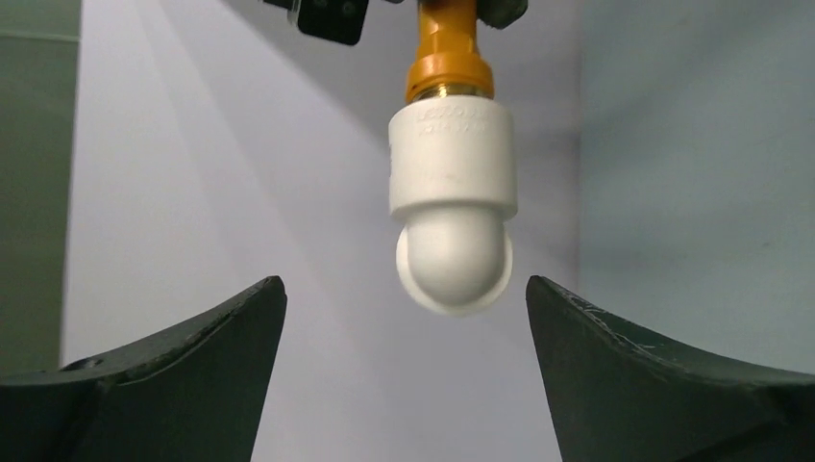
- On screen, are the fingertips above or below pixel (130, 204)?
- Below.
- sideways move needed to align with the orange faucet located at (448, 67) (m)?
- Right by 0.014 m.
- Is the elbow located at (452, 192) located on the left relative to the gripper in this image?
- No.
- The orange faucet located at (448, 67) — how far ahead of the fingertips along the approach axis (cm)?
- 3.1 cm.
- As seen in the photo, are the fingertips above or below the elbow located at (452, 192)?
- Below.
